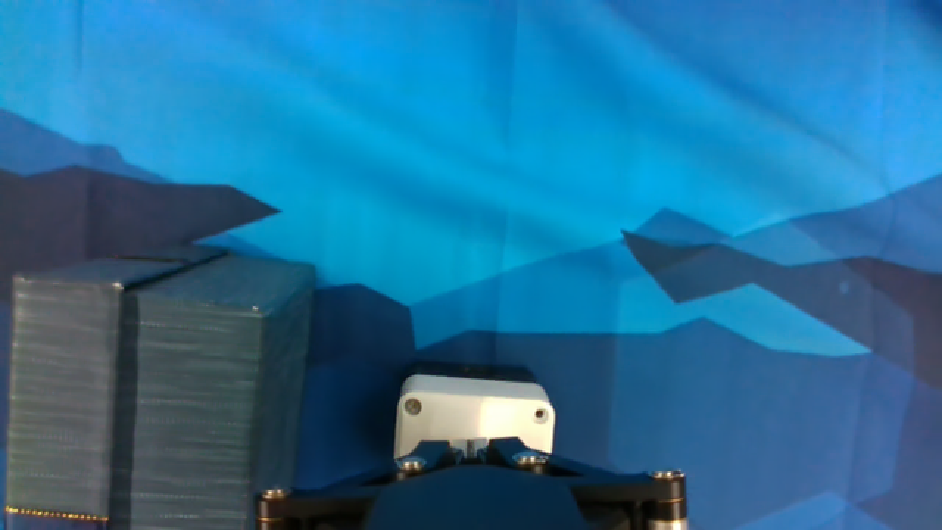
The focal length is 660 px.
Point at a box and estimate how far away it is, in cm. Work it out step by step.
Pixel: (474, 412)
Endpoints: (398, 410), (554, 410)
Size in the image = 554 − 398 = 156 px
Actual size ≈ 6.9 cm
Depth = focal length × actual size ÷ size in the image = 660 × 6.9 ÷ 156 = 29.2 cm
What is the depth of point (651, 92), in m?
0.348
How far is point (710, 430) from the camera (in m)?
0.371
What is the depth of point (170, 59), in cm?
33.6
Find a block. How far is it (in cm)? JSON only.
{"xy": [147, 386], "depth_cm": 20.8}
